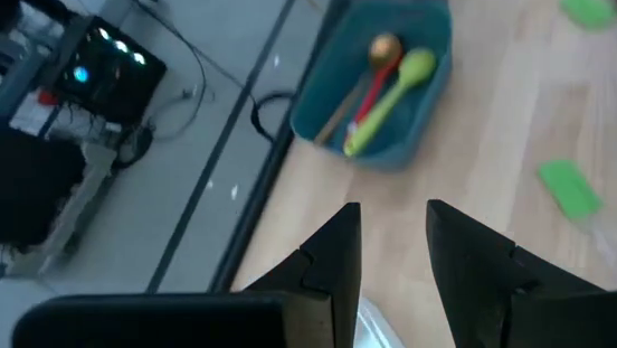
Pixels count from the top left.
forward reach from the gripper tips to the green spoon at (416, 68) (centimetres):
35.7
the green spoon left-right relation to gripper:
right
